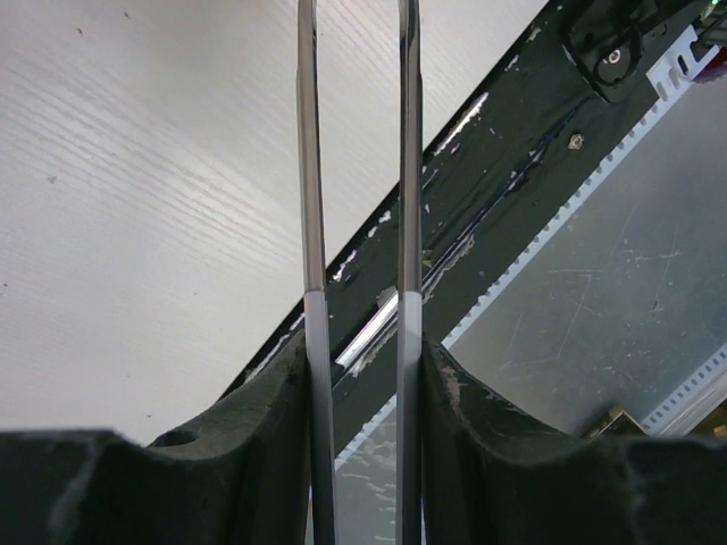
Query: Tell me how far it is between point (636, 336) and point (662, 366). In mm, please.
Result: Around 82 mm, point to point.
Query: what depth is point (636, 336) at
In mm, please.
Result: It's roughly 475 mm from the lens.
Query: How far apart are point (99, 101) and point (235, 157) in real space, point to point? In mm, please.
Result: Somewhere around 66 mm.
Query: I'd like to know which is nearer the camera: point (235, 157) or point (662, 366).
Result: Point (235, 157) is nearer.
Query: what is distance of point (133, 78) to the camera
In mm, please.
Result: The depth is 227 mm.
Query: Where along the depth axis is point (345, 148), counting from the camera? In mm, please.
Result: Somewhere near 280 mm.
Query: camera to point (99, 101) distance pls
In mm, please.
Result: It's roughly 227 mm from the lens.
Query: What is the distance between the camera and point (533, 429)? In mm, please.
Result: 74 mm.
